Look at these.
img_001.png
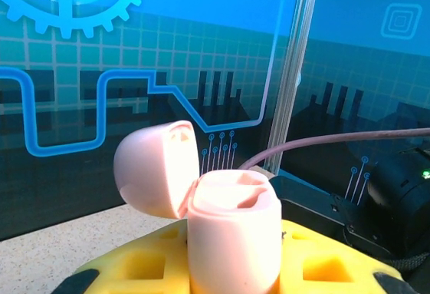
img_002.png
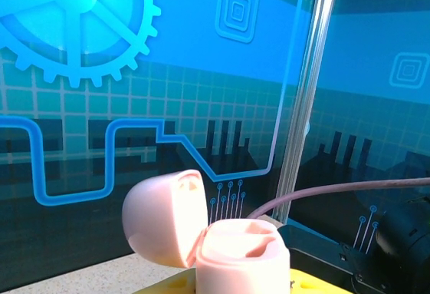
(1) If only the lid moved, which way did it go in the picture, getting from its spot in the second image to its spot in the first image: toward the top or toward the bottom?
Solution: toward the top
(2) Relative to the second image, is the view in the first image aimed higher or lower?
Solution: lower
